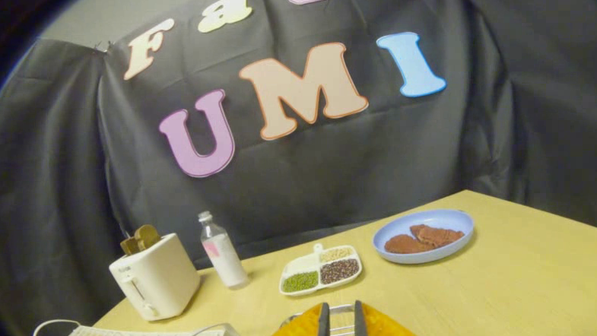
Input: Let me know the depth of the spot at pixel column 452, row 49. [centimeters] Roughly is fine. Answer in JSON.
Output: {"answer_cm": 74}
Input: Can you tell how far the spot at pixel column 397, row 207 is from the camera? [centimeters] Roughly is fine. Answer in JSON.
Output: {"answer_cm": 79}
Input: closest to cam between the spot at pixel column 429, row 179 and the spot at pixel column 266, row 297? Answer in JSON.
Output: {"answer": "spot at pixel column 266, row 297"}
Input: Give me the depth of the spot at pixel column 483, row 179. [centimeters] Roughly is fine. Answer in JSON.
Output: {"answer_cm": 72}
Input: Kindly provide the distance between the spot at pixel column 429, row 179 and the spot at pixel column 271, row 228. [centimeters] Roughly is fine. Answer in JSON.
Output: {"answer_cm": 59}
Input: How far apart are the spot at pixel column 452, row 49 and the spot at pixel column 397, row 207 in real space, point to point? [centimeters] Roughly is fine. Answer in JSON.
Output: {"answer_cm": 76}
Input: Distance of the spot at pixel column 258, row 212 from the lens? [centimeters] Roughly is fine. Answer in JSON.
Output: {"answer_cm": 87}
